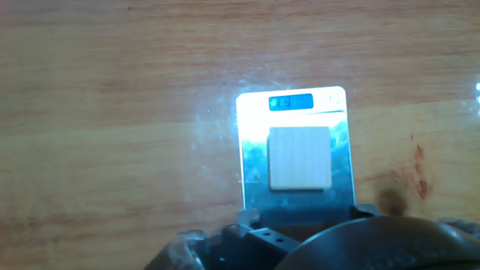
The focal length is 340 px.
What's the range from the camera to the cube? Roughly is fine. Reply in plain English.
27 centimetres, roughly.

What gripper opening do I need for the cube? Roughly is fine. Reply in plain English.
I'd estimate 5 centimetres.

need width of the scale
Roughly is fine. Reply in plain English.
Somewhere near 10 centimetres.

